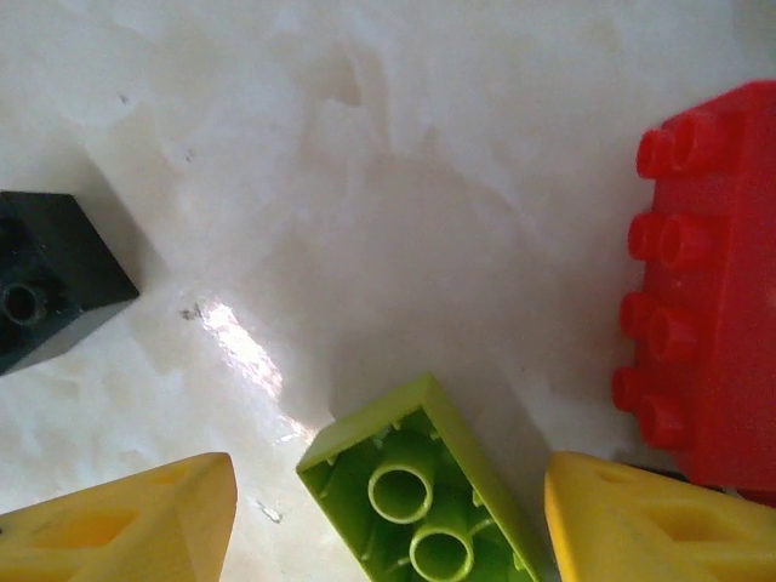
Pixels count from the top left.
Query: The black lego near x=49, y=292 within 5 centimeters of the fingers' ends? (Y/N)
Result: N
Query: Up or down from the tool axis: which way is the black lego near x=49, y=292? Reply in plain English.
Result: To aim directly at the black lego near x=49, y=292, the end effector must shift, in its own frame, up.
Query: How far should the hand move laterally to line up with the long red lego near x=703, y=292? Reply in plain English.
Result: Laterally, the long red lego near x=703, y=292 lies away from the gripper tips by 5.1 centimeters to the right.
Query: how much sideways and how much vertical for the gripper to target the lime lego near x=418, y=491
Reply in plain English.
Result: To face the lime lego near x=418, y=491 head-on, the hand should translate 0.6 centimeters to the right and 1.1 centimeters down.
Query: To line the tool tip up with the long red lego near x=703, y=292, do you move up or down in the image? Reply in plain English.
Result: As shown by the wrist cam, the gripper reaches the long red lego near x=703, y=292 in aim by moving up.
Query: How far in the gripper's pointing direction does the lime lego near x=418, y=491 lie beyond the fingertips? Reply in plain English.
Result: Only counting the approach direction, the lime lego near x=418, y=491 is forward of the fingertip plane by 0.6 centimeters.
